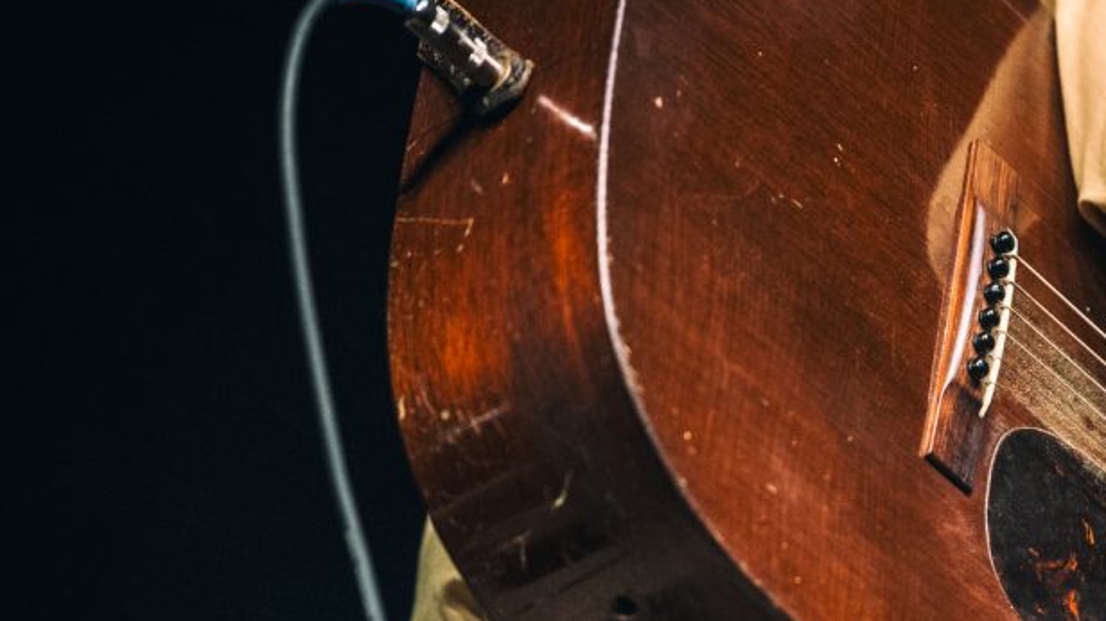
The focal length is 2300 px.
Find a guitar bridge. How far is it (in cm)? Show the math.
Position in the image: (974, 318)
Edges: (952, 481), (997, 153)
Span in pixels = √((997 - 952)² + (481 - 153)²) = 331 px
True span ≈ 14.6 cm
Depth = focal length · true span / span in pixels = 2300 · 14.6 / 331 = 101.5 cm
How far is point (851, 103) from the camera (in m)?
1.00
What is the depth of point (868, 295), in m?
0.97
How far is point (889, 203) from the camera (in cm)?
100.2
